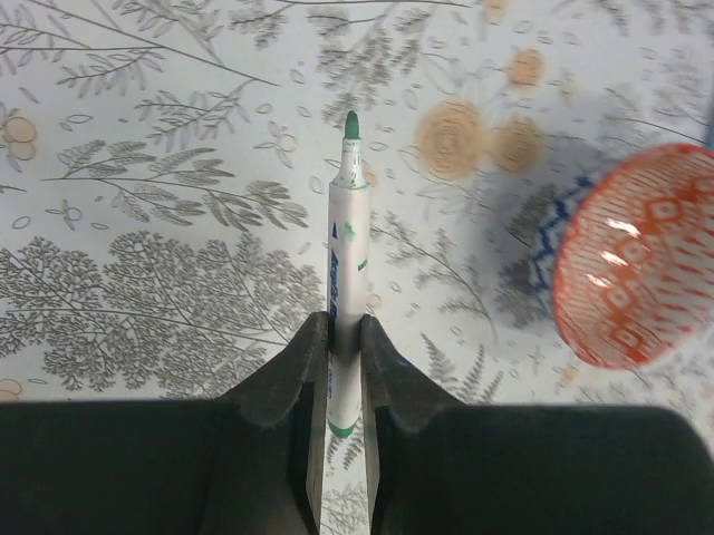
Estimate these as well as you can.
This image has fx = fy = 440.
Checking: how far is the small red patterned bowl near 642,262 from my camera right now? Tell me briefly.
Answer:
Roughly 262 millimetres.
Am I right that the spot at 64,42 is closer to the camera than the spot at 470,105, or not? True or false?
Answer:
True
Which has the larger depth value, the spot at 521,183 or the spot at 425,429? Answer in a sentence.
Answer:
The spot at 521,183 is farther.
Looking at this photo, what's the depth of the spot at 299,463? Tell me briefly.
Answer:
Depth: 62 millimetres.
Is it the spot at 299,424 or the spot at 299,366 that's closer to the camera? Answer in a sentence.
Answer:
I'd say the spot at 299,424.
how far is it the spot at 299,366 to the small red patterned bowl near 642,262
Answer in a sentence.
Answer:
I get 253 millimetres.
